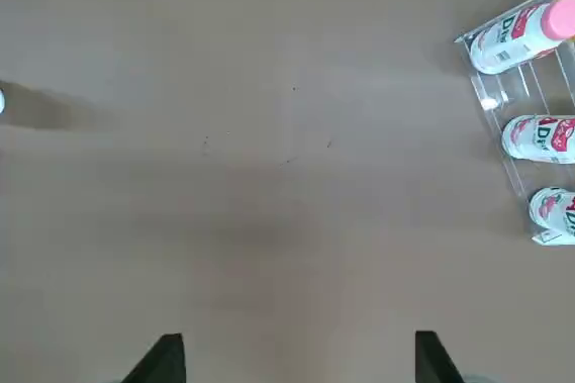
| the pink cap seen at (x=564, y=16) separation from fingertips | 42.8 cm |
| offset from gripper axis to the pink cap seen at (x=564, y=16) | right 25.4 cm, then up 21.2 cm |
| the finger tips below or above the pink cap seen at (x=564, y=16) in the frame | below |
